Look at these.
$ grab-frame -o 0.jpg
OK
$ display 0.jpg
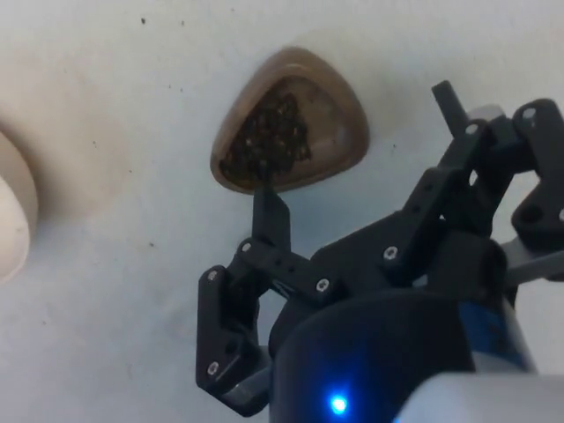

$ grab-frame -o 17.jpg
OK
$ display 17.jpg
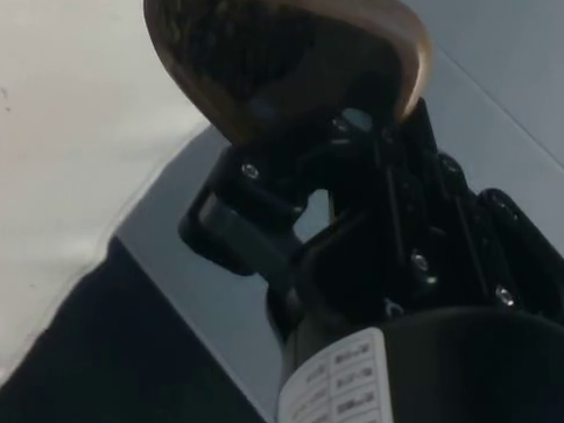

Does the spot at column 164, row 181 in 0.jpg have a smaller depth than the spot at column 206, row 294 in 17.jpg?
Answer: yes
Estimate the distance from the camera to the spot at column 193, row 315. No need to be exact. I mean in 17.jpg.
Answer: 56 inches
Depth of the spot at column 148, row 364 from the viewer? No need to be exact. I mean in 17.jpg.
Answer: 53 inches
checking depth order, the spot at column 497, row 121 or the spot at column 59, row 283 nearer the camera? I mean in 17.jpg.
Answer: the spot at column 59, row 283
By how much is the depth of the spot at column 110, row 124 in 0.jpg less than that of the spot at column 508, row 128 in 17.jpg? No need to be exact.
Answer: 32 inches
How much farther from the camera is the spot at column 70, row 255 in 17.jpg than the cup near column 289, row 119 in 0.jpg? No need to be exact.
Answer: 19 inches
